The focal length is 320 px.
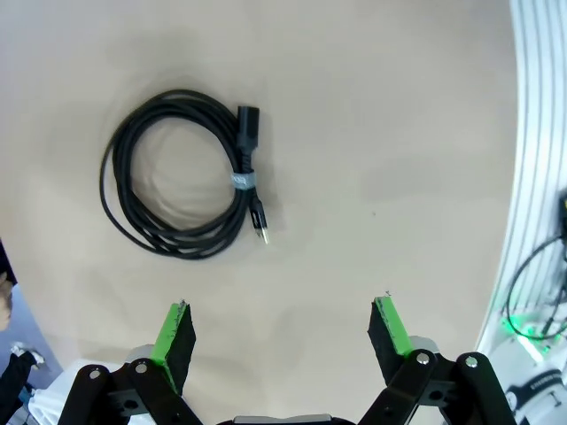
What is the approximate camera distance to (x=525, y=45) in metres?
0.313

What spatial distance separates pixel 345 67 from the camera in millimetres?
225

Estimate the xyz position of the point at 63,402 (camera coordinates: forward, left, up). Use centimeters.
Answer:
(26.4, 25.4, -21.4)

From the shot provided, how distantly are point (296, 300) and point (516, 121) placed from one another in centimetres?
27.0

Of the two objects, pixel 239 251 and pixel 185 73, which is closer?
pixel 185 73

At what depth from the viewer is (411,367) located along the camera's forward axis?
0.290 ft

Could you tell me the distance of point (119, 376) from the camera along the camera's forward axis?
0.090m

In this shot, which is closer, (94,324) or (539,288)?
(94,324)

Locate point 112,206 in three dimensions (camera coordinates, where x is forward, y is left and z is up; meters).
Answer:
(0.279, 0.163, 0.010)

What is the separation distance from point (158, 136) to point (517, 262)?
554 millimetres

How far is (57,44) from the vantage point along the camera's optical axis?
0.721 feet

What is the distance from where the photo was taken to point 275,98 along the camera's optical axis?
0.777 ft

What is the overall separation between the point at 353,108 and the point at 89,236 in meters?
0.284

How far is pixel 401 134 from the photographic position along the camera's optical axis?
241mm

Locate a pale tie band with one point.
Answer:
[244, 181]

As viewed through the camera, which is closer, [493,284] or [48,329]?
[493,284]

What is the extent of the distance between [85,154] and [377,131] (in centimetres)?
26.3

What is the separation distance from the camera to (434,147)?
24.3 cm
